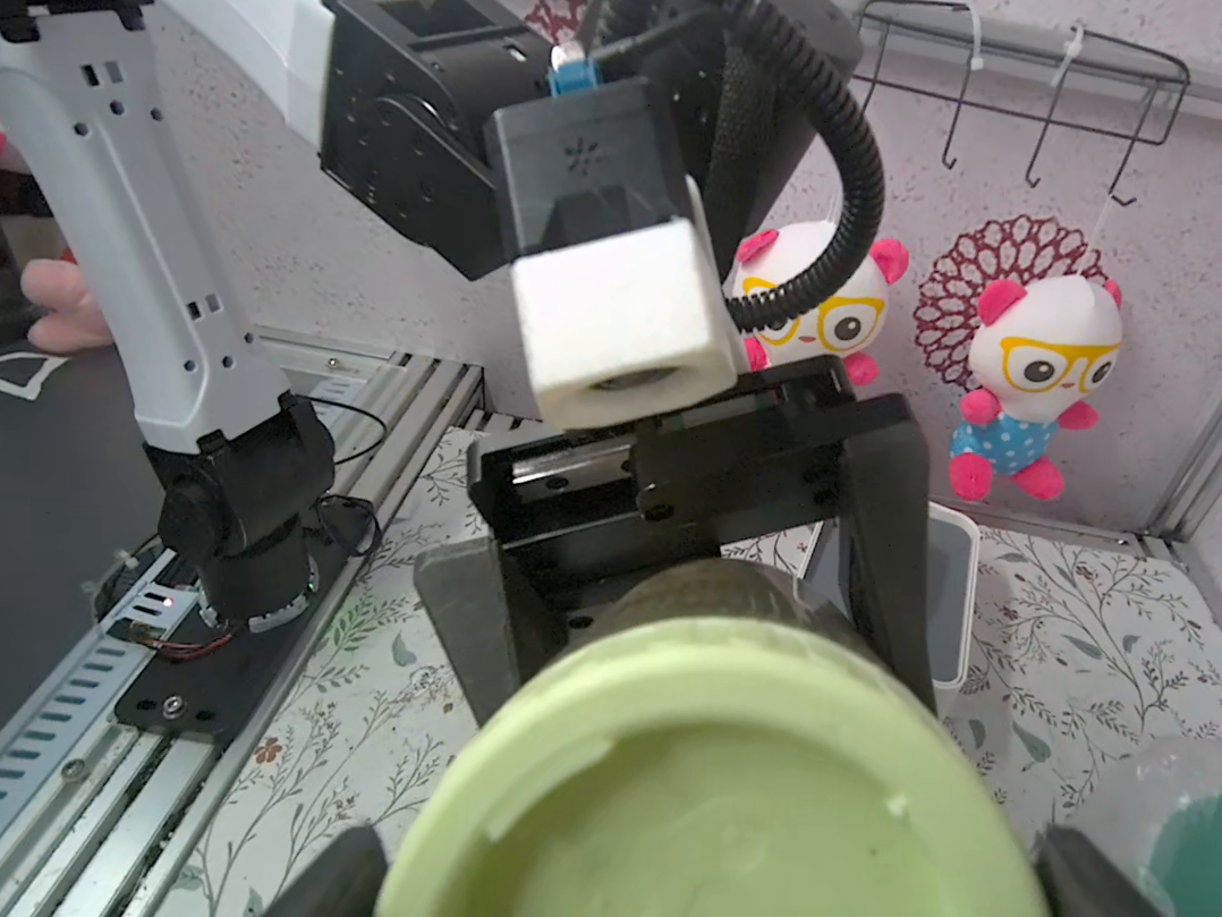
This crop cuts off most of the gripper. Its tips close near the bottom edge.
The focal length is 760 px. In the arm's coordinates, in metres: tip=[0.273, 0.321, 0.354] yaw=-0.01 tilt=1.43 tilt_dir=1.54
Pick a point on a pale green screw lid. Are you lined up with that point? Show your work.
Pale green screw lid: pixel (707, 908)
Spot straight below the gripper: (716, 879)
Offset right in the picture ≈ -0.003 m
Offset up in the picture ≈ -0.010 m
Picture right, in the arm's axes = (cos(yaw), sin(yaw)) = (cos(-0.01), sin(-0.01)) = (1.000, -0.010)
Picture up, in the arm's axes = (-sin(yaw), cos(yaw)) = (0.010, 1.000)
Move = offset right × picture right + offset up × picture up = -0.003 × (1.000, -0.010) + (-0.010) × (0.010, 1.000) = (-0.003, -0.010) m
Goal = tip + move = (0.273, 0.321) + (-0.003, -0.010) = (0.270, 0.311) m
Length of the move = √((-0.003)² + (-0.010)²) = 0.010 m
Lined up (within 0.02 m)? 0.010 < 0.02, so yes
